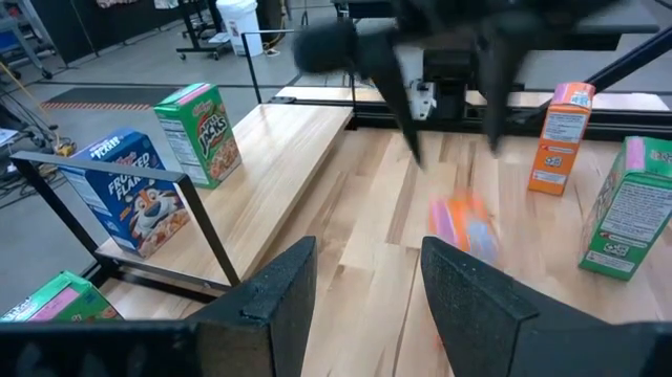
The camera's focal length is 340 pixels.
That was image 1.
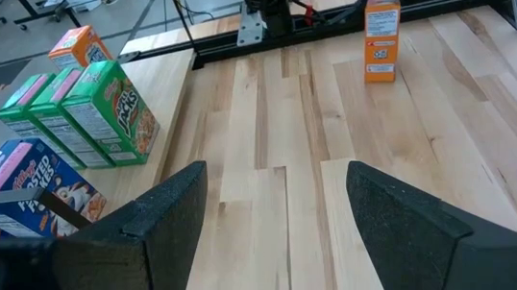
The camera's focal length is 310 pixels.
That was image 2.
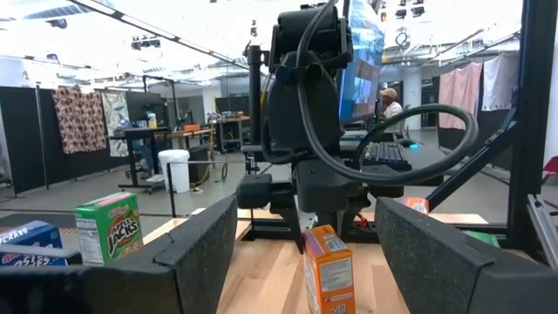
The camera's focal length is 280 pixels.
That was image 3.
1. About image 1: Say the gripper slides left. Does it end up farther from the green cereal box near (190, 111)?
No.
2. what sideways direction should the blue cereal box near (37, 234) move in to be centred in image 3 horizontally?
Right.
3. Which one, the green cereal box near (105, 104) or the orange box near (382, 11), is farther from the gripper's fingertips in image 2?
The orange box.
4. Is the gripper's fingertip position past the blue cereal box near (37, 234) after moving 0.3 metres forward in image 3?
Yes.
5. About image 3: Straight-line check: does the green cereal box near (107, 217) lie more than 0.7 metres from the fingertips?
No.
